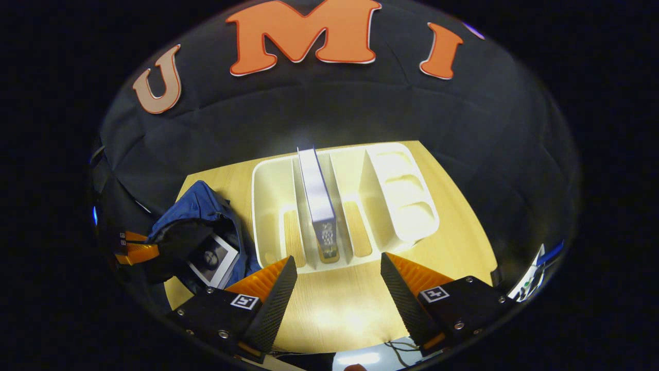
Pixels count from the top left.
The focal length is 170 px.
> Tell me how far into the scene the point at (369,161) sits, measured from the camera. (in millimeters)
332 millimeters.
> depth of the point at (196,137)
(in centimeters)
38 centimeters.
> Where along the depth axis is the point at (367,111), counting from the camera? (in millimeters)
439 millimeters.
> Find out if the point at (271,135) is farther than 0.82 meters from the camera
No.
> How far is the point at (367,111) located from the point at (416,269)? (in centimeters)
48 centimeters.
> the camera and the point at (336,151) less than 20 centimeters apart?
No.
